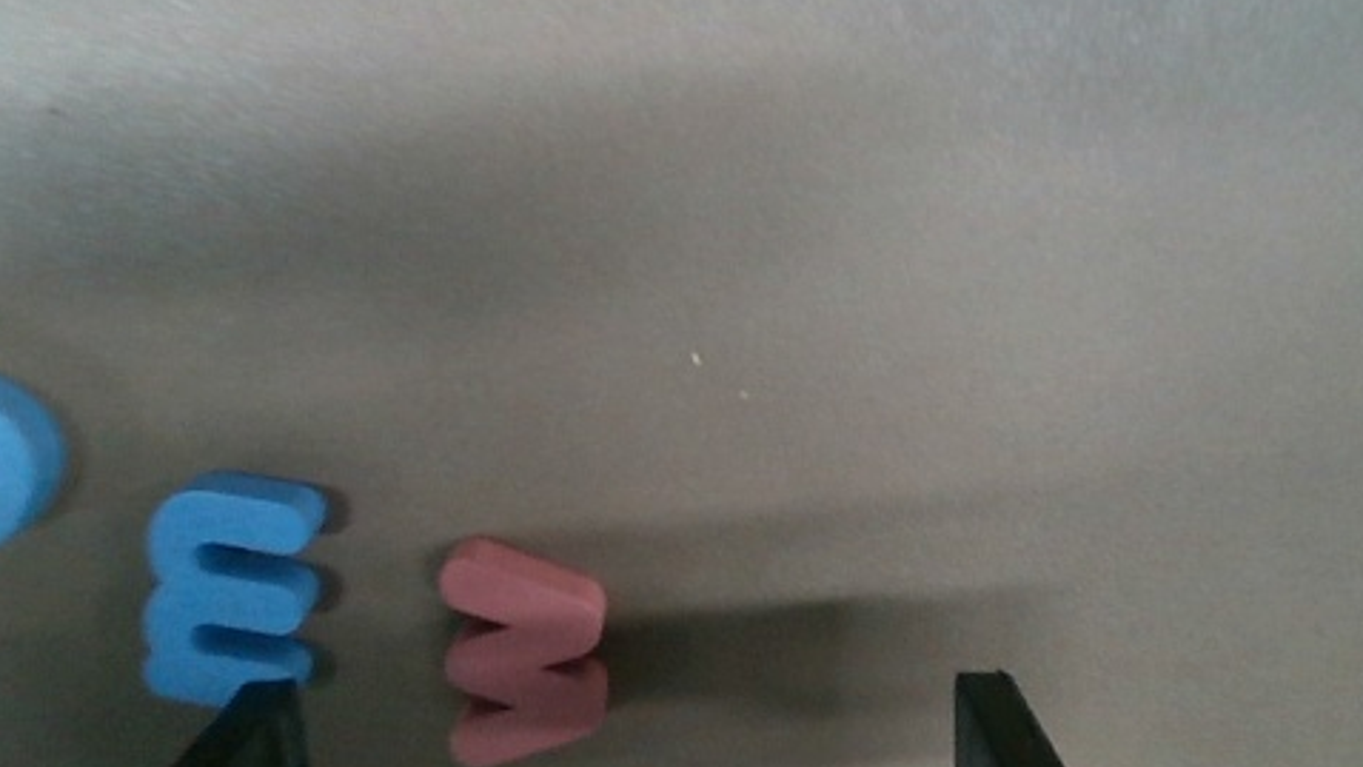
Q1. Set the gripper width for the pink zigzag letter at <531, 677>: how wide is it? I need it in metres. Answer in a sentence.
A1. The width across the pink zigzag letter at <531, 677> works out to 0.024 m.

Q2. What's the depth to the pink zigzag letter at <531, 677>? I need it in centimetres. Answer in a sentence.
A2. Seen from the camera, the pink zigzag letter at <531, 677> lies at a depth of 17.1 cm.

